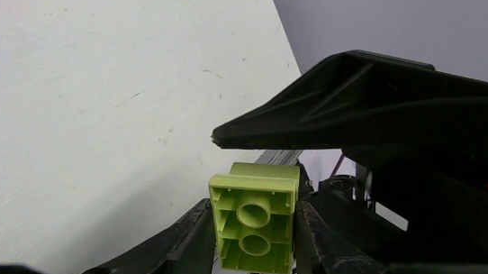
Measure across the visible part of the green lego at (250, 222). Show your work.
Real size ~ 4.6 cm
Edge pixels: (247, 270), (255, 164)
Size in the image = sqrt((255 - 247)**2 + (270 - 164)**2) = 106 px
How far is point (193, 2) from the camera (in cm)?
44.1
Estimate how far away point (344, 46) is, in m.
0.647
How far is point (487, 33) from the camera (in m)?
0.543
